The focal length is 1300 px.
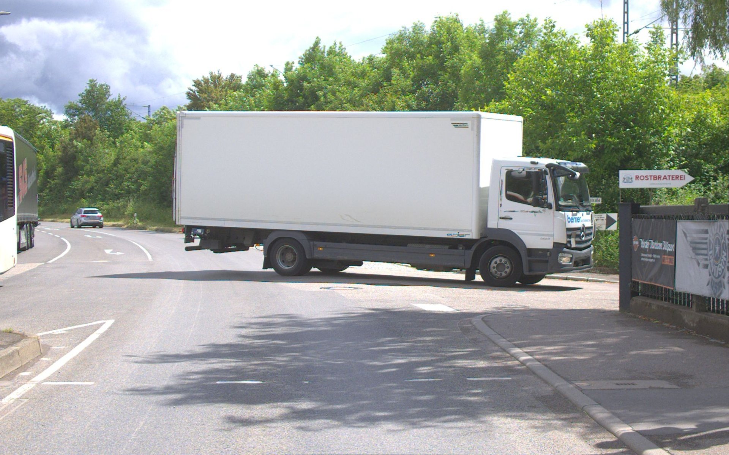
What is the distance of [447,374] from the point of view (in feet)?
37.2

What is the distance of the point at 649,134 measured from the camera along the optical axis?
118ft

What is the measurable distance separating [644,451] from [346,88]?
1981 inches

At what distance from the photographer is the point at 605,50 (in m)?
35.1

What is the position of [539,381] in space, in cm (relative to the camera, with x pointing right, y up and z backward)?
(150, -133, -1100)

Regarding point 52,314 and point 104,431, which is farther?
point 52,314

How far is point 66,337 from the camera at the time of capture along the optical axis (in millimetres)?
14655

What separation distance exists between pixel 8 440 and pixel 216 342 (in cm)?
590

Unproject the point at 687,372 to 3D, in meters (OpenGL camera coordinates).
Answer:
(2.76, -1.27, -11.04)

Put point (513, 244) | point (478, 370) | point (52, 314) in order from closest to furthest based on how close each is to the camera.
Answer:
point (478, 370) < point (52, 314) < point (513, 244)

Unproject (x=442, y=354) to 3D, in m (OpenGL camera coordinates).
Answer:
(0.80, -1.29, -12.87)

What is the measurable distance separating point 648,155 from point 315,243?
12447mm

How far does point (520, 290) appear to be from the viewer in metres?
25.0

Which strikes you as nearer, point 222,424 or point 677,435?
point 677,435

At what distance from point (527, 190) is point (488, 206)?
171 centimetres

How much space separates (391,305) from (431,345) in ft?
18.9

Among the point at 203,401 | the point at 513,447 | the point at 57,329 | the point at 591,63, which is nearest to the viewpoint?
the point at 513,447

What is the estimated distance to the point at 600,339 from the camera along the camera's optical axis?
1377cm

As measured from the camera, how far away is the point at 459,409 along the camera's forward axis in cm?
959

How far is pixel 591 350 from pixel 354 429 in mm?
4667

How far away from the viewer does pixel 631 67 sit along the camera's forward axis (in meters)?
36.6

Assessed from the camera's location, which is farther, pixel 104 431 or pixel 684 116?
pixel 684 116

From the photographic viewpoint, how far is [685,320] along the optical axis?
14.8 metres
